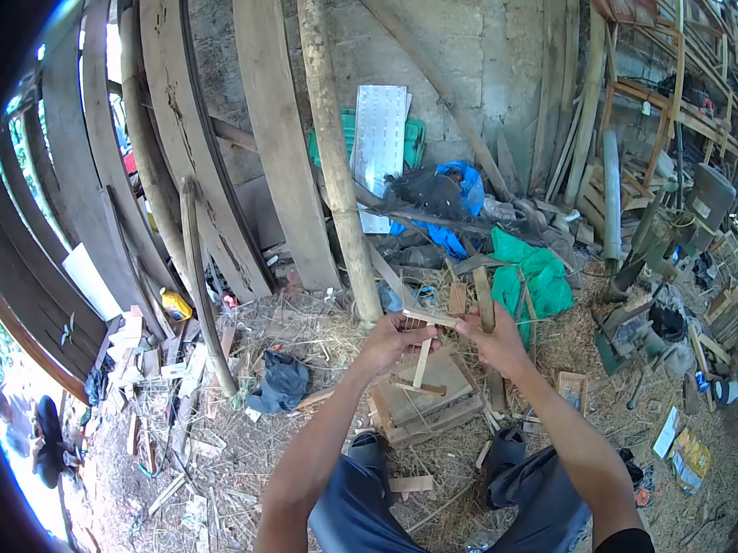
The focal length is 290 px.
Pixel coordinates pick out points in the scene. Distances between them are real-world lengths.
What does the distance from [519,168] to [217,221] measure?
1492 mm

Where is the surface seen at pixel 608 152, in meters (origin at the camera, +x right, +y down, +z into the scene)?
(1.154, -0.640, 0.932)

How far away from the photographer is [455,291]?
95.1cm

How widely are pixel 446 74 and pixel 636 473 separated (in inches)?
68.80

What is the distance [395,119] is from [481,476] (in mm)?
1365

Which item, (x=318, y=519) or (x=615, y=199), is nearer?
(x=318, y=519)

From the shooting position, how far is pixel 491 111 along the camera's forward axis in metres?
1.167

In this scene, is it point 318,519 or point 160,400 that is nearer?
point 318,519

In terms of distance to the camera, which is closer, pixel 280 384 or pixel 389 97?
pixel 280 384

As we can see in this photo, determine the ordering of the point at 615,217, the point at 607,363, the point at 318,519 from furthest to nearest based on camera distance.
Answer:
1. the point at 615,217
2. the point at 607,363
3. the point at 318,519

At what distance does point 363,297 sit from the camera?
0.952 meters

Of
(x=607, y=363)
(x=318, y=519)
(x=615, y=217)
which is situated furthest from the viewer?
(x=615, y=217)

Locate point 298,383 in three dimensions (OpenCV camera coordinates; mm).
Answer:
(-241, 348, 879)

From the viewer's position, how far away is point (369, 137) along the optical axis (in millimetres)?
1128

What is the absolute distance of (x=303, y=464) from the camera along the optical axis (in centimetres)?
28.2

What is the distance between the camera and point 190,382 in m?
0.953

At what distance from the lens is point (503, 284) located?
2.883ft

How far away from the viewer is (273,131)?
2.679 ft

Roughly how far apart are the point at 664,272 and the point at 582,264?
0.501 m

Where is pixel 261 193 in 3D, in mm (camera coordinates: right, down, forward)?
(-528, -398, 1270)

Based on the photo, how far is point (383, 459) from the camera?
0.703 metres

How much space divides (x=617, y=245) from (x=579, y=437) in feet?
3.455

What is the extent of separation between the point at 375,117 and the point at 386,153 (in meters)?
0.174
